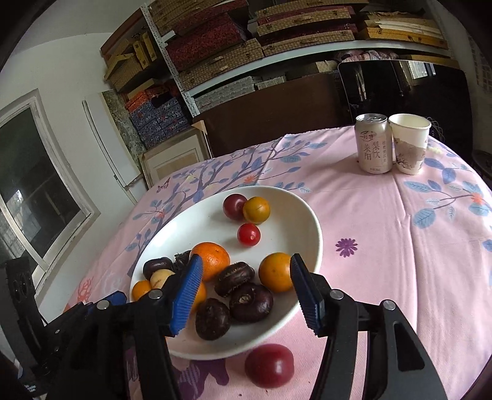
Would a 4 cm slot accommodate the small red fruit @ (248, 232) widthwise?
yes
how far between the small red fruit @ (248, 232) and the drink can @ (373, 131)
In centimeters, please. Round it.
~23 cm
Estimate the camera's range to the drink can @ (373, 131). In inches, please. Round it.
The drink can @ (373, 131) sits about 8 in away.
